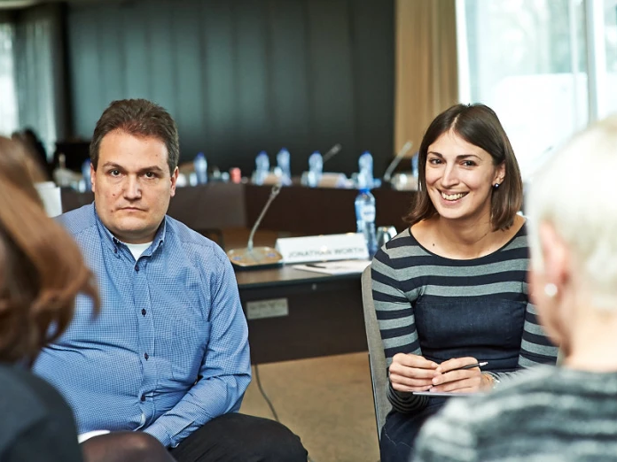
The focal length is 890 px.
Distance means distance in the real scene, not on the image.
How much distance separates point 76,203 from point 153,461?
3.67 meters

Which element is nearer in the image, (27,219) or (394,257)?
(27,219)

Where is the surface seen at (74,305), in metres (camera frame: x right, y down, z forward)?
(-0.26, 0.08, 1.00)

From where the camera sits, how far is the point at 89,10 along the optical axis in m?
13.0

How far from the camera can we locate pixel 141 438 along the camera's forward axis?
150cm

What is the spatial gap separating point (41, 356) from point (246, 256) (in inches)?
53.1

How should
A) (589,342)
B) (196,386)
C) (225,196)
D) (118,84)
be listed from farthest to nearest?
(118,84) > (225,196) > (196,386) > (589,342)

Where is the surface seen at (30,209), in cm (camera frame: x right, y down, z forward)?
(-29, -2, 94)

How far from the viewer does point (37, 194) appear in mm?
978

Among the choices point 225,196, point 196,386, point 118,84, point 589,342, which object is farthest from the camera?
point 118,84

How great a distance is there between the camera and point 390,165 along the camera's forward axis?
725 cm

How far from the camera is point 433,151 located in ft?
7.55

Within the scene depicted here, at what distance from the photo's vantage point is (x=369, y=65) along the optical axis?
10.5m

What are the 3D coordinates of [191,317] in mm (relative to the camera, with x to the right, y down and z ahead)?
(-286, 212, 2179)

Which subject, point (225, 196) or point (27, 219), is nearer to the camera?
point (27, 219)

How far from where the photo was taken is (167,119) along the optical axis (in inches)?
90.0

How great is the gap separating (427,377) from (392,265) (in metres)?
0.36

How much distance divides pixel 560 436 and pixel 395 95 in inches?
377

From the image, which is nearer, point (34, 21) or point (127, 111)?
point (127, 111)

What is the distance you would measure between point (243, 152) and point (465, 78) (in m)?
3.95

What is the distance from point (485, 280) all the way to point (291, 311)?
1.41 m

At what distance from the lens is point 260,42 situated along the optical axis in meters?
11.5

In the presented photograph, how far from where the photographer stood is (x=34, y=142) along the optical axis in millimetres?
9521
